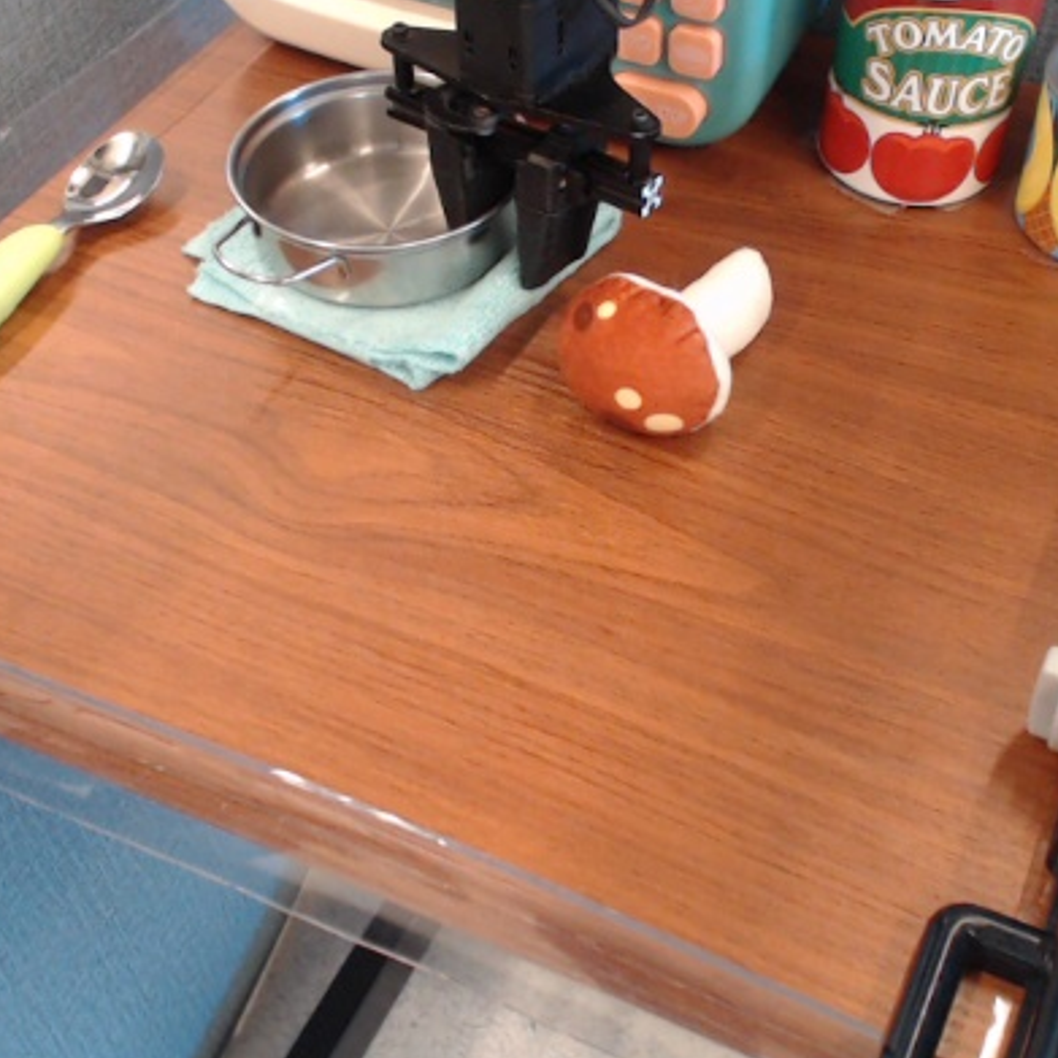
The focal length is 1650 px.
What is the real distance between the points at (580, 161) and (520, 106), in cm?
2.4
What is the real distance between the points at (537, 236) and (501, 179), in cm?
3.9
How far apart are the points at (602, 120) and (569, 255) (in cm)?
6.2
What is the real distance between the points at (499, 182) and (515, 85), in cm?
6.0
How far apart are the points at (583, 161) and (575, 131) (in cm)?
0.9
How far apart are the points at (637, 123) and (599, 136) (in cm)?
2.3
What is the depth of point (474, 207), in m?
0.53
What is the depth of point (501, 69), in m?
0.48
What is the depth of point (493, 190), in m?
0.54
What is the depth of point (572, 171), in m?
0.49
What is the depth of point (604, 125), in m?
0.47
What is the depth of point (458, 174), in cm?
51.6
